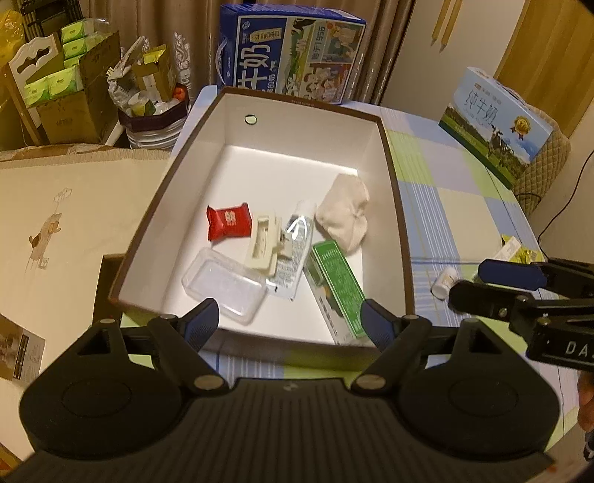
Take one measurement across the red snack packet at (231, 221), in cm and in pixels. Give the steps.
True size ≈ 5.7 cm
Edges: (208, 224), (251, 220)
Size in pixels = √((251 - 208)² + (224 - 220)²) = 43 px
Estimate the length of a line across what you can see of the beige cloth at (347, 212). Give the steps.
True size ≈ 7.0 cm
Edges: (323, 198), (367, 225)
Size in pixels = √((367 - 323)² + (225 - 198)²) = 52 px
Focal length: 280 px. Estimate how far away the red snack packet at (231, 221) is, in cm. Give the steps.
Depth = focal length × true size / size in pixels = 280 × 5.7 / 43 = 37.1 cm
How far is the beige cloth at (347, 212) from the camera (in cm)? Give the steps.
Depth = focal length × true size / size in pixels = 280 × 7.0 / 52 = 37.7 cm
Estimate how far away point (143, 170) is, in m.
0.771
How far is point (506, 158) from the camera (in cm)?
52.1
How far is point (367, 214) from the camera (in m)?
0.377
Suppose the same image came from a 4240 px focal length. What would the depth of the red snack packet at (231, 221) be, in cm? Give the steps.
Depth = focal length × true size / size in pixels = 4240 × 5.7 / 43 = 562.0 cm
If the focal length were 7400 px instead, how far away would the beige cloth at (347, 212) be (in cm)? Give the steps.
Depth = focal length × true size / size in pixels = 7400 × 7.0 / 52 = 996.2 cm
